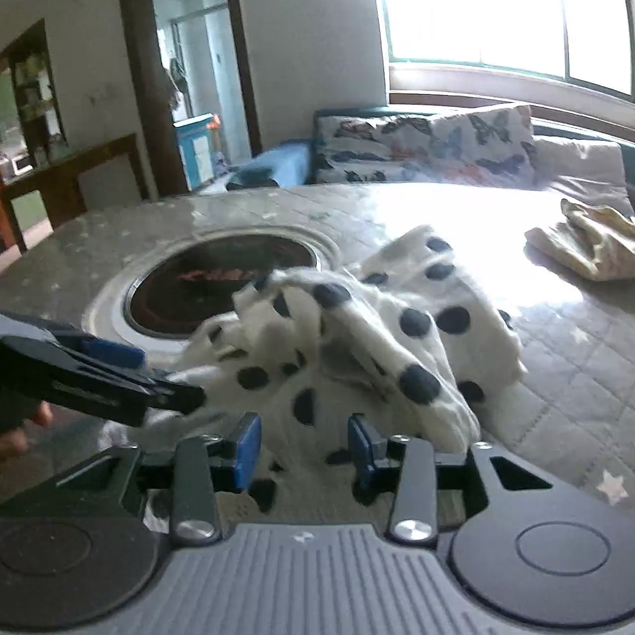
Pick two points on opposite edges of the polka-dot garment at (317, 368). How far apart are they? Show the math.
Real size ≈ 10.5 cm
Edges: (288, 269), (342, 451)
Size in the image = √((342 − 288)² + (451 − 269)²) = 190 px
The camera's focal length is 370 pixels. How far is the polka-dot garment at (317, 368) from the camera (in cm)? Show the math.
Distance = focal length × real size ÷ size in the image = 370 × 10.5 ÷ 190 = 20.4 cm
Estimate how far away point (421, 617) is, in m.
0.04
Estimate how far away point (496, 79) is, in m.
1.89
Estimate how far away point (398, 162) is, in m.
1.65
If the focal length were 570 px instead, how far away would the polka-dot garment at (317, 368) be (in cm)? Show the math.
Distance = focal length × real size ÷ size in the image = 570 × 10.5 ÷ 190 = 31.5 cm
